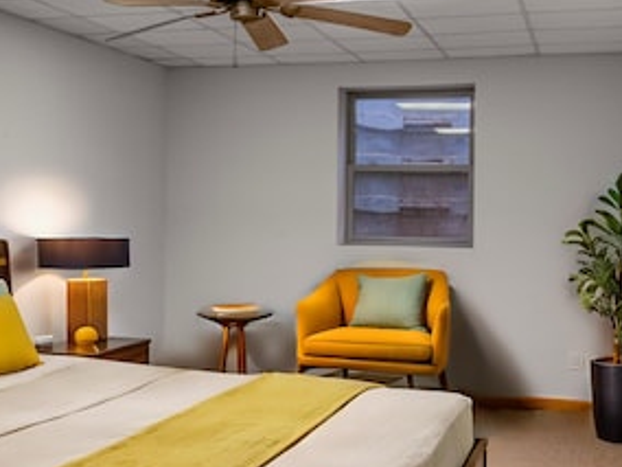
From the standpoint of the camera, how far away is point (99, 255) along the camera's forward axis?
5.92m

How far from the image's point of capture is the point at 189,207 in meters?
8.05

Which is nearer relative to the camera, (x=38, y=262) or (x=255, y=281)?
(x=38, y=262)

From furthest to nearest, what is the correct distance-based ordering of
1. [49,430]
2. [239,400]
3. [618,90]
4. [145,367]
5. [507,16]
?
[618,90]
[507,16]
[145,367]
[239,400]
[49,430]

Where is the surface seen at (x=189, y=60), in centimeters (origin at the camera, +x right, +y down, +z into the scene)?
(-92, -131, 758)

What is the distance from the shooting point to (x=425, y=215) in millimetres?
7806

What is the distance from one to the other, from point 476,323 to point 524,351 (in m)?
0.37

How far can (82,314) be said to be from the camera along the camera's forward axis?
597 cm

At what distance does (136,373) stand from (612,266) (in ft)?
11.0

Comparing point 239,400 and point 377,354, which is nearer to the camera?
point 239,400

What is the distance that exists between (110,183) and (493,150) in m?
2.75

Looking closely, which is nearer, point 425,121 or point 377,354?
point 377,354

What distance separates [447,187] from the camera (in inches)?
306

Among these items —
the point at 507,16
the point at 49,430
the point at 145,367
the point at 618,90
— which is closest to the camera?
the point at 49,430

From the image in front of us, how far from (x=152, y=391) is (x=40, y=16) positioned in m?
2.56

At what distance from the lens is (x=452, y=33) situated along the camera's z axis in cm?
647

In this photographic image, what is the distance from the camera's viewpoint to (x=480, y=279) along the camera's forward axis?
7.52 meters

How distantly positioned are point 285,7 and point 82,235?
10.5 ft

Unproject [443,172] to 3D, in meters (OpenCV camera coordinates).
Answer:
(0.97, -0.46, 7.77)

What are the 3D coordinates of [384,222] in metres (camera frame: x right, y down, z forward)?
(0.54, -0.09, 7.90)

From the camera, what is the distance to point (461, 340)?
24.8 ft

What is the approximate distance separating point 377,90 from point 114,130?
203 cm

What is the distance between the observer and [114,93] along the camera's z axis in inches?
280
